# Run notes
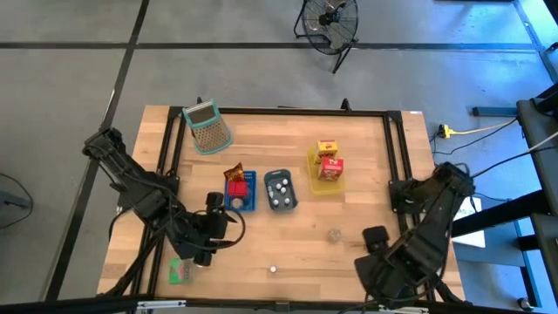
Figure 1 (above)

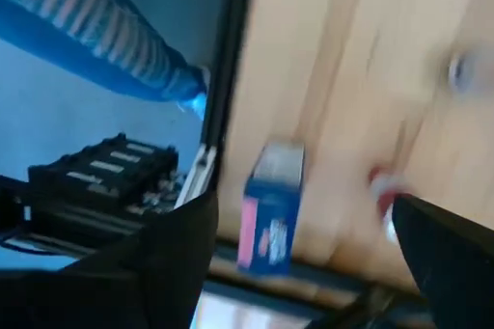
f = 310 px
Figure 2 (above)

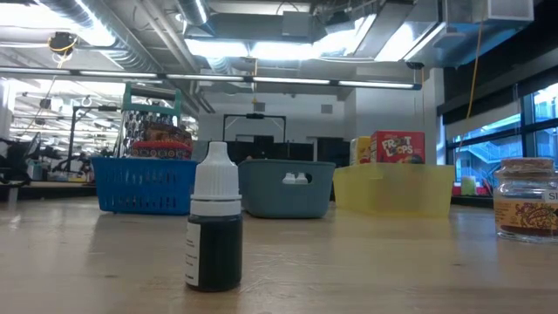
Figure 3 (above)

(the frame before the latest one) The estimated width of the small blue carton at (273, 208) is 3.9 cm.
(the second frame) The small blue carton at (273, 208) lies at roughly 21.7 cm from the camera.
